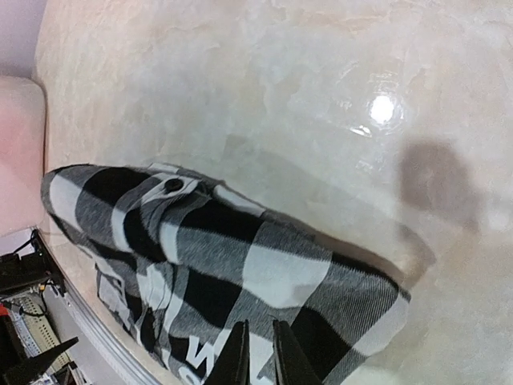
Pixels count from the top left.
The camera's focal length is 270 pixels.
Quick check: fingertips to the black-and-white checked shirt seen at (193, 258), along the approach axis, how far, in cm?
Around 5.2 cm.
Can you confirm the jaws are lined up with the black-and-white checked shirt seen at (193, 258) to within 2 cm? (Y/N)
N.
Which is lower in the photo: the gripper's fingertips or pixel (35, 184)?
The gripper's fingertips.
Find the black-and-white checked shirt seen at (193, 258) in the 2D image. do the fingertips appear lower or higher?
Lower.
